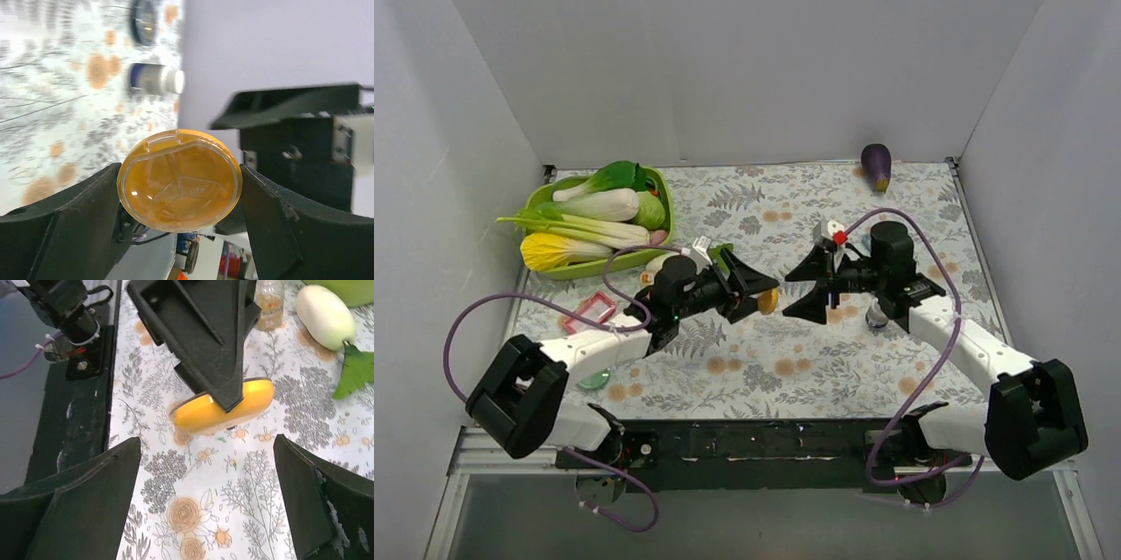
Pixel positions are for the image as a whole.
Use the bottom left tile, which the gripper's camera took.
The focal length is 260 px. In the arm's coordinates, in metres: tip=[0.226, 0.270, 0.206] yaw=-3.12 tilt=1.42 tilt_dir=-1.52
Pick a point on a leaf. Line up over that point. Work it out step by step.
Leaf: pixel (366, 367)
Going straight down, the gripper lands at: (236, 505)
Gap right in the image ~ 0.179 m
Gap up in the image ~ 0.156 m
Image right, in the arm's axes = (cos(yaw), sin(yaw)) = (cos(-3.12), sin(-3.12)) = (-1.000, -0.022)
Image up, in the arm's axes = (-sin(yaw), cos(yaw)) = (0.022, -1.000)
Move = gap right * image right + gap up * image up = 0.179 * (-1.000, -0.022) + 0.156 * (0.022, -1.000) = (-0.176, -0.160) m
Goal = tip + move = (0.226, 0.270) + (-0.176, -0.160) = (0.050, 0.110) m
Length of the move = sqrt((-0.176)**2 + (-0.160)**2) = 0.238 m
Lined up before moving (within 0.02 m)? 0.238 >= 0.02, so no
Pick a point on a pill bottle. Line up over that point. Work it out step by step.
Pill bottle: pixel (269, 293)
Going straight down, the gripper lands at: (236, 505)
Gap right in the image ~ 0.069 m
Gap up in the image ~ 0.278 m
Image right, in the arm's axes = (cos(yaw), sin(yaw)) = (cos(-3.12), sin(-3.12)) = (-1.000, -0.022)
Image up, in the arm's axes = (-sin(yaw), cos(yaw)) = (0.022, -1.000)
Move = gap right * image right + gap up * image up = 0.069 * (-1.000, -0.022) + 0.278 * (0.022, -1.000) = (-0.063, -0.280) m
Goal = tip + move = (0.226, 0.270) + (-0.063, -0.280) = (0.163, -0.010) m
Length of the move = sqrt((-0.063)**2 + (-0.280)**2) = 0.287 m
Lined up before moving (within 0.02 m)? 0.287 >= 0.02, so no
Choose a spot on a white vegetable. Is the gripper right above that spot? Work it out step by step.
White vegetable: pixel (325, 315)
Going straight down, the gripper lands at: (236, 505)
Gap right in the image ~ 0.143 m
Gap up in the image ~ 0.243 m
Image right, in the arm's axes = (cos(yaw), sin(yaw)) = (cos(-3.12), sin(-3.12)) = (-1.000, -0.022)
Image up, in the arm's axes = (-sin(yaw), cos(yaw)) = (0.022, -1.000)
Move = gap right * image right + gap up * image up = 0.143 * (-1.000, -0.022) + 0.243 * (0.022, -1.000) = (-0.138, -0.246) m
Goal = tip + move = (0.226, 0.270) + (-0.138, -0.246) = (0.088, 0.024) m
Length of the move = sqrt((-0.138)**2 + (-0.246)**2) = 0.282 m
Lined up (within 0.02 m)? 0.282 >= 0.02, so no
